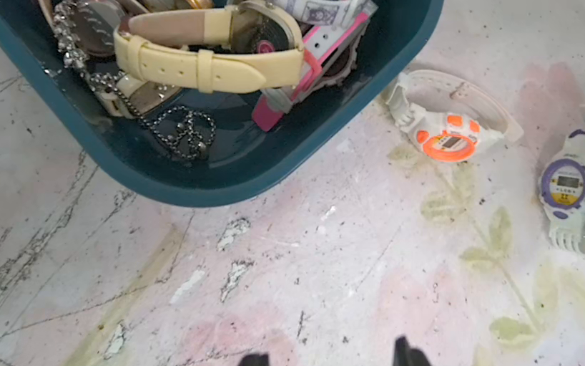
<question>For this image, is pixel column 47, row 189 less than 0.1 m away from the camera?</question>
<answer>no</answer>
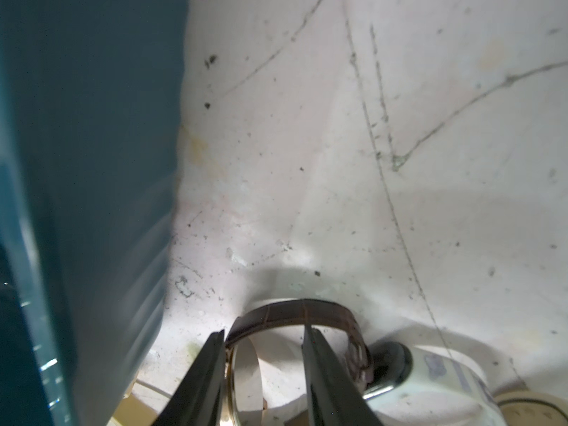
<question>For this image, is pixel column 469, row 142 less than 0.1 m away from the camera?</question>
<answer>yes</answer>
